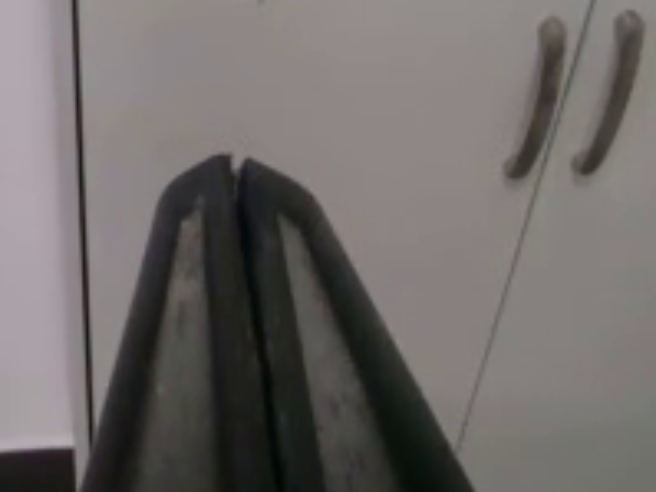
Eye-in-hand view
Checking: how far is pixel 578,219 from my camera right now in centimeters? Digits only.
65.5
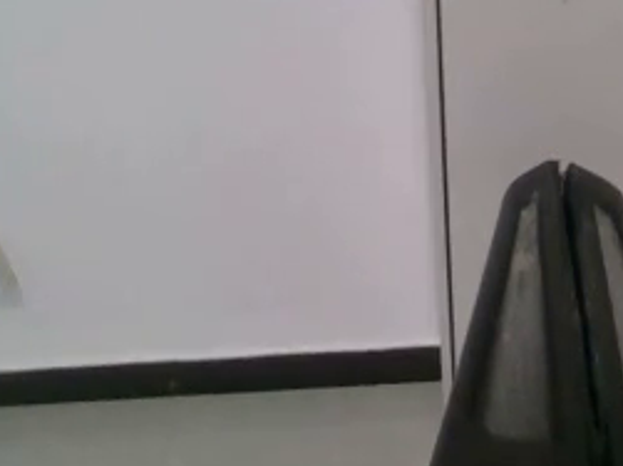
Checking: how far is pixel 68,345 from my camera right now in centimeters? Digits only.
124.7
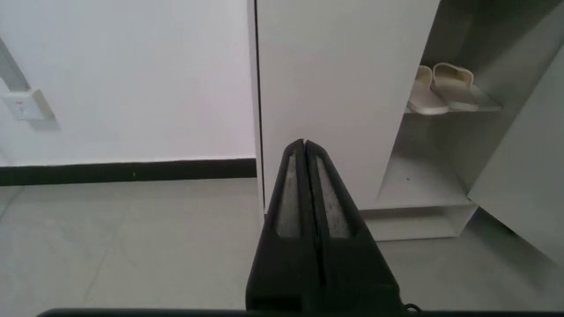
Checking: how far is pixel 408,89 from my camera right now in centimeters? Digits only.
47.9
